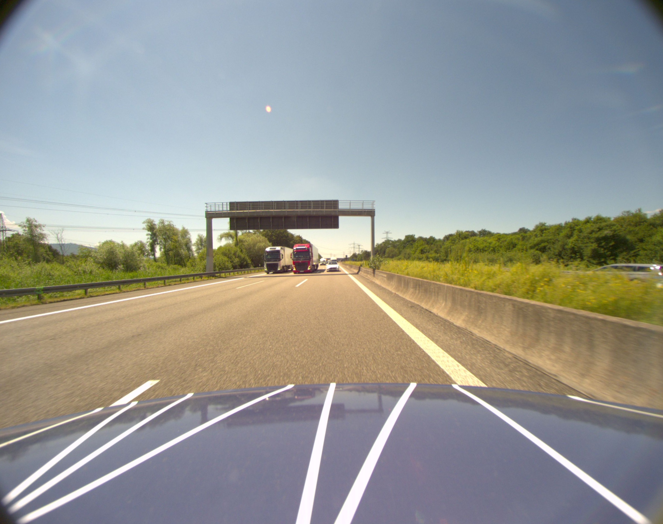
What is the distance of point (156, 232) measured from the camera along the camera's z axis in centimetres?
5460

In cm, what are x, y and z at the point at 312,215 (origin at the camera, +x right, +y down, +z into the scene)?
(-234, -549, 2830)

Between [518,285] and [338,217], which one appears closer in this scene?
[518,285]

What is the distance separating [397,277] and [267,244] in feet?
172

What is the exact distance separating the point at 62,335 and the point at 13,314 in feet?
20.2

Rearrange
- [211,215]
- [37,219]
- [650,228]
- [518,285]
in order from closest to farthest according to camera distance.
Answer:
[518,285] < [211,215] < [37,219] < [650,228]

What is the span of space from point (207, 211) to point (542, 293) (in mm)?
31068

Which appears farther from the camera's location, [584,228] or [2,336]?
[584,228]

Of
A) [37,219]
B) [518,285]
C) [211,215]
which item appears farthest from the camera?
[37,219]

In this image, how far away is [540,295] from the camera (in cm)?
450

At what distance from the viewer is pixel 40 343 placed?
17.9 feet

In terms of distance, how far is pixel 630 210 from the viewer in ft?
202

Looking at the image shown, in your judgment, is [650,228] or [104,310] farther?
[650,228]

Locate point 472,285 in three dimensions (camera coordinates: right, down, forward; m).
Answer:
(3.50, 0.57, 5.86)

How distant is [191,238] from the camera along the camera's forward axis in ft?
238

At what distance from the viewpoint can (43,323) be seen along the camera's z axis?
7422mm

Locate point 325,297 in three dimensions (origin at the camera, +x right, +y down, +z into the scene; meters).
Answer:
(-0.27, 1.59, 10.58)

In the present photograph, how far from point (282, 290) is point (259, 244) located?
149 feet

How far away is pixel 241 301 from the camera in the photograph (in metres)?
10.3

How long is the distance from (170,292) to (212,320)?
10.1m

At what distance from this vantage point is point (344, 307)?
27.2ft

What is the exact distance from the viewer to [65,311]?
946 centimetres

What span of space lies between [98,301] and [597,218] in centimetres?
9338
